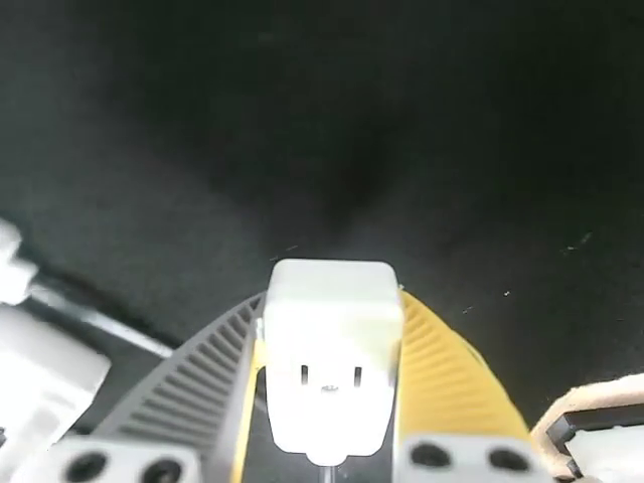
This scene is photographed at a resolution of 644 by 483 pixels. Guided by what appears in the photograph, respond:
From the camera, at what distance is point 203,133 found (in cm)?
13.0

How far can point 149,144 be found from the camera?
0.429 ft

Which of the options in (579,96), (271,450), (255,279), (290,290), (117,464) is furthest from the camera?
(271,450)

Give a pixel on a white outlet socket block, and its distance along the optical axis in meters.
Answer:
(329, 352), 0.108 meters

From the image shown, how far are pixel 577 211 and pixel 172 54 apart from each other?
0.423 ft

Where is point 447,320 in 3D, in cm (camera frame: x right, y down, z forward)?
(4.9, 3.0, 16.4)

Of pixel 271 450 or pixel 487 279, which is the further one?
pixel 271 450

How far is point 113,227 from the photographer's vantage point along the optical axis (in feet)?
0.467

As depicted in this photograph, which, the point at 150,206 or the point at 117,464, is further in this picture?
the point at 150,206

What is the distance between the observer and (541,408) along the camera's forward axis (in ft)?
0.609

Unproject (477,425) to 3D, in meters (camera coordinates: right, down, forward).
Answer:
(0.029, 0.033, 0.081)

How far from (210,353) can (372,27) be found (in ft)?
0.295

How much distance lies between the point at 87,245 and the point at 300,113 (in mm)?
79

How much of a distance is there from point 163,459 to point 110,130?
0.092 m

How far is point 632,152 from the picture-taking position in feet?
0.448

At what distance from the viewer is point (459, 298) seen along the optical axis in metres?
0.159

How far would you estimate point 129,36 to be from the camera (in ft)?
0.387

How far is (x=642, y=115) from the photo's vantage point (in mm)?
131
